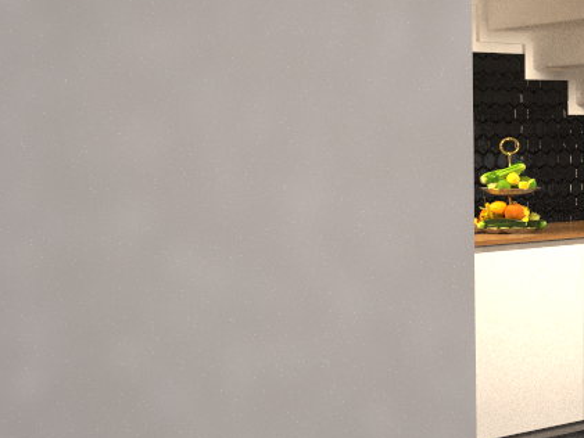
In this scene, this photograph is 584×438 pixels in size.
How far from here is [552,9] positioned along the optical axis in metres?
5.39

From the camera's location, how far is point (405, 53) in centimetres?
38

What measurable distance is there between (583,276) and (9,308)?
5.20 meters

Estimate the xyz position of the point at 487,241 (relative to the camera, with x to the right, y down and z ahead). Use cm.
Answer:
(80, 9, 501)

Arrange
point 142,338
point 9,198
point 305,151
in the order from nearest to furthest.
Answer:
point 9,198, point 142,338, point 305,151

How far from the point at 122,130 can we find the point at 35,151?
0.08 ft

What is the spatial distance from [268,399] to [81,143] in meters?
0.09

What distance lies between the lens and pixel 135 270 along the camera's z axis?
334mm

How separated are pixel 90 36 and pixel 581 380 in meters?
5.25

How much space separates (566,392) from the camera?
17.4ft

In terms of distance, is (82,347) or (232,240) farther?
(232,240)

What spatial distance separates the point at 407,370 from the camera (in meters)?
0.39

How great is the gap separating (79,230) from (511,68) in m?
5.68

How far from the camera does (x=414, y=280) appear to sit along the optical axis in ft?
1.27

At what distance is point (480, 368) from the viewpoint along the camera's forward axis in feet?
16.4

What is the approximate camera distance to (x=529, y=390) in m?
5.17

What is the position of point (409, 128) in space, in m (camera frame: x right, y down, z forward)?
(0.04, -0.03, 0.38)

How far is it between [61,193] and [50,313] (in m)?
0.03

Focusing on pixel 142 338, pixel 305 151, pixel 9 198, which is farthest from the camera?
pixel 305 151

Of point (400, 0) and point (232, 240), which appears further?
point (400, 0)

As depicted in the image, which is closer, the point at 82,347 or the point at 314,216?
the point at 82,347

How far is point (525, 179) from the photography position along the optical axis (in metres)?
5.43

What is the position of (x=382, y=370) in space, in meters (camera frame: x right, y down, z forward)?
(0.03, 0.05, 0.38)
